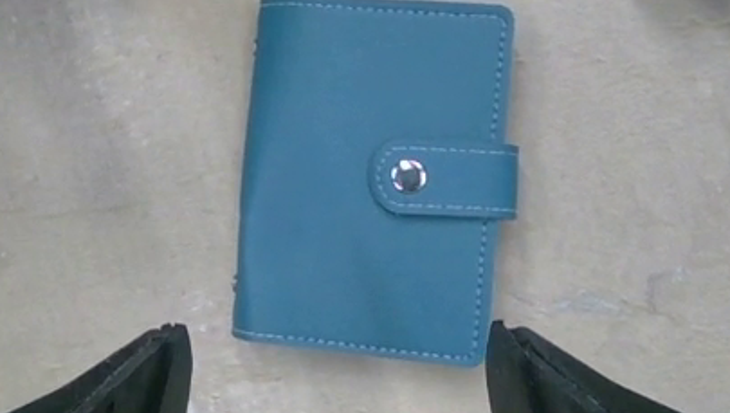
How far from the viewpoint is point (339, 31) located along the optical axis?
0.230m

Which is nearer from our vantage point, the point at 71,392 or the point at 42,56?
the point at 71,392

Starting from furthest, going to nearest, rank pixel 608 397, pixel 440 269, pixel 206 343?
1. pixel 206 343
2. pixel 440 269
3. pixel 608 397

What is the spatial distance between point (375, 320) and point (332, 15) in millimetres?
90

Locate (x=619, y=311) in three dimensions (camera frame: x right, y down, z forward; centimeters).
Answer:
(7.6, 3.1, 23.8)

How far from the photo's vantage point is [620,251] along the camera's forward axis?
23.8 centimetres

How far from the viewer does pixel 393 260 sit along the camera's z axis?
226 mm

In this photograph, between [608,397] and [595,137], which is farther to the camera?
[595,137]

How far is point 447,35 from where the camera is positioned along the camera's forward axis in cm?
22.6

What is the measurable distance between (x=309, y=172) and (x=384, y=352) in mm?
56

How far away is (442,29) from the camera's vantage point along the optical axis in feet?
0.741

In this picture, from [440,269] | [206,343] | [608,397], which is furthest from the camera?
[206,343]

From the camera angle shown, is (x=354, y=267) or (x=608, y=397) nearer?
(x=608, y=397)

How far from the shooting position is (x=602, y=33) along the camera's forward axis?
0.240 m

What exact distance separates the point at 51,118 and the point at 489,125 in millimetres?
148

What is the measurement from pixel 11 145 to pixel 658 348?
220 millimetres

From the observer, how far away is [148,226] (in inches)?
10.14

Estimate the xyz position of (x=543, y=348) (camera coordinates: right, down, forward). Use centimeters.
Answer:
(2.8, 2.2, 12.5)

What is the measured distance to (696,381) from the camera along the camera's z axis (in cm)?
23.4

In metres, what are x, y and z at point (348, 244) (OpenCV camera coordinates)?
(-0.005, 0.011, 0.227)

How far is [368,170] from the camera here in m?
0.227

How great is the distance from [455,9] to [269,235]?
8.5 centimetres

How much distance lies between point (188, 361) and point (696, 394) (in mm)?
160
